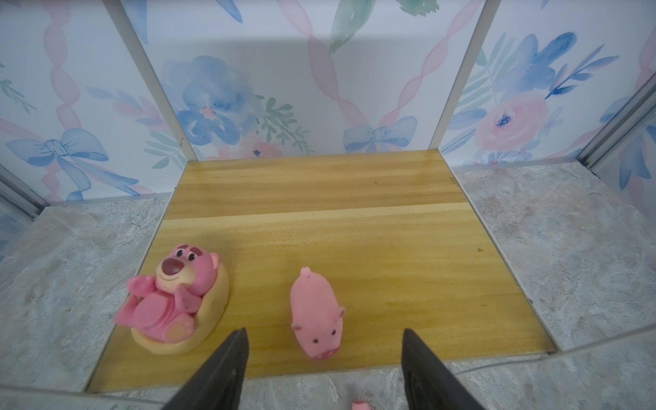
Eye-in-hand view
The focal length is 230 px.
I'm about to grab the pig. How wide is it?

Just about 33 millimeters.

Could you tell me how far apart the bear located at (173, 298) and the pig located at (318, 315) really are?

Roughly 86 millimeters.

i need the depth for the pig

I'd estimate 136 millimeters.

What's the depth of the bear in this frame?

I'd estimate 135 millimeters.

